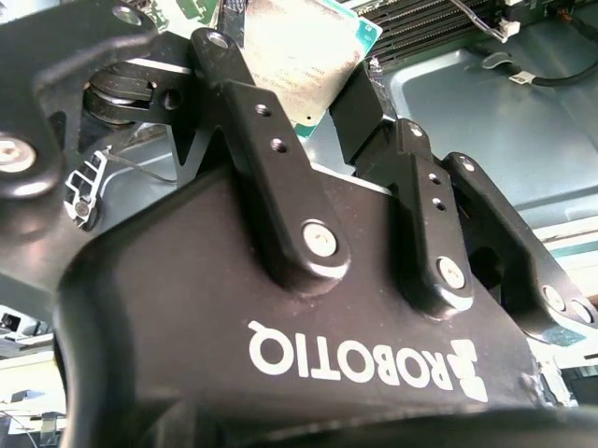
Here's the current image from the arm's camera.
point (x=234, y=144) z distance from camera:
8.7 cm
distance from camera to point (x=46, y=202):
6.3 cm
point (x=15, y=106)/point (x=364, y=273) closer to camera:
Point (x=15, y=106)
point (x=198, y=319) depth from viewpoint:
6.2 cm
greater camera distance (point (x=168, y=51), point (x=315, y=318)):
Point (x=168, y=51)
